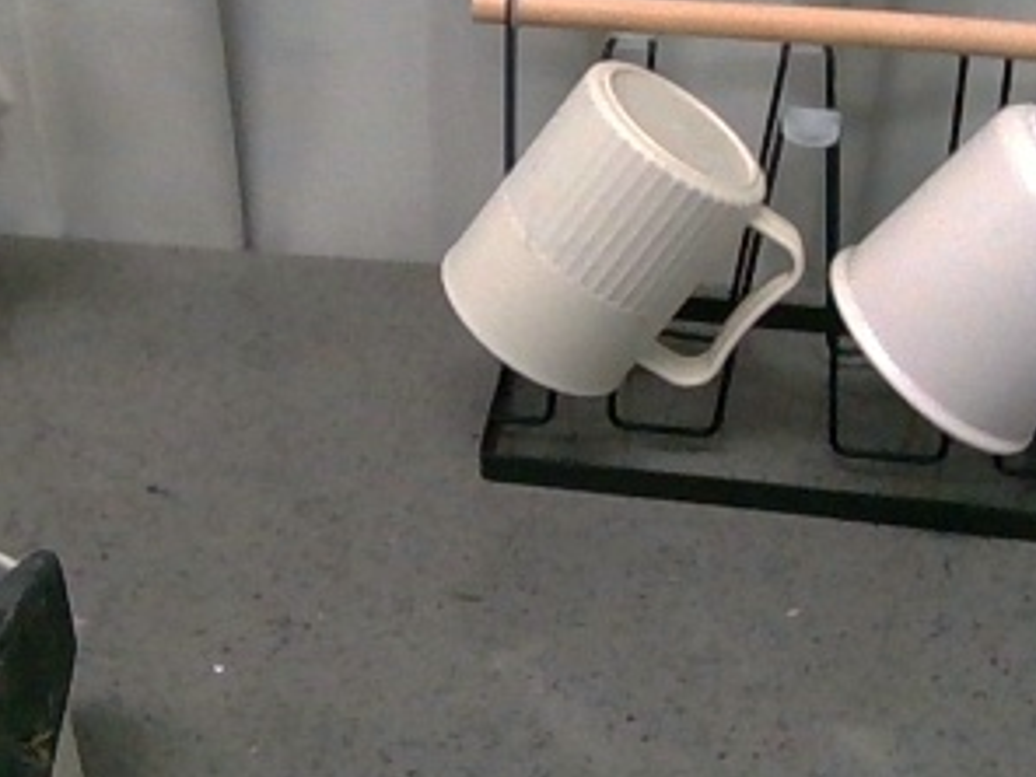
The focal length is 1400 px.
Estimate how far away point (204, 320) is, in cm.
65.2
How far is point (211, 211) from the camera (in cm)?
70.0
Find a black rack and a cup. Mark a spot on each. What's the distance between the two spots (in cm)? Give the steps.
Black rack: pixel (799, 432), depth: about 57.0 cm
Cup: pixel (628, 204), depth: about 46.5 cm
Offset in the image plane: about 11.8 cm
Depth offset = 57.0 - 46.5 = 10.5 cm
Straight-line distance = sqrt(offset in the image plane^2 + depth offset^2) = sqrt(11.8^2 + 10.5^2) = 15.8 cm
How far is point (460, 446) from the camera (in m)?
0.57
